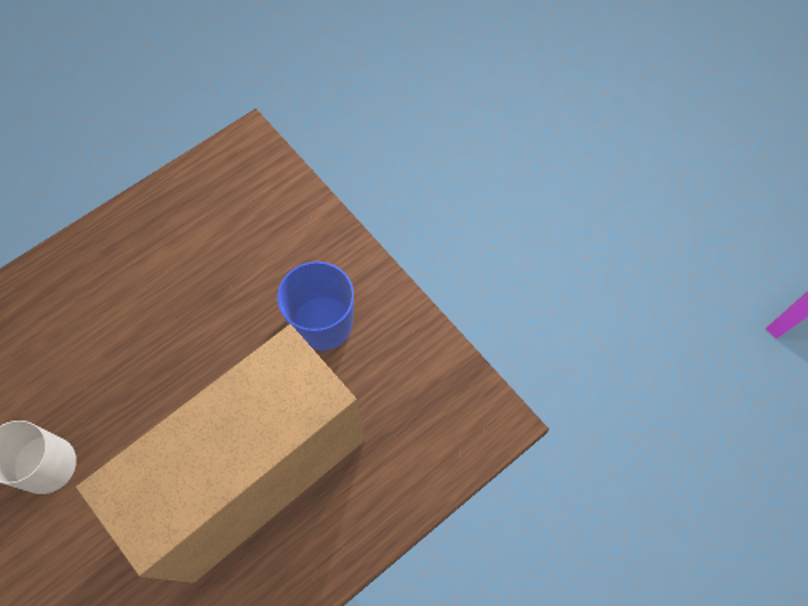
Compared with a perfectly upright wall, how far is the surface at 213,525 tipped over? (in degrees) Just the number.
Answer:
1
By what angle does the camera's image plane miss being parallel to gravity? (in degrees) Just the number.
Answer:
65
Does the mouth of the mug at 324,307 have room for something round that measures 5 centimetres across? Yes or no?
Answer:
yes
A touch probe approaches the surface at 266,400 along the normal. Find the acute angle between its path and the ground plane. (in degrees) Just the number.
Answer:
90
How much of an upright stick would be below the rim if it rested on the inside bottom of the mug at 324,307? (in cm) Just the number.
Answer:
8
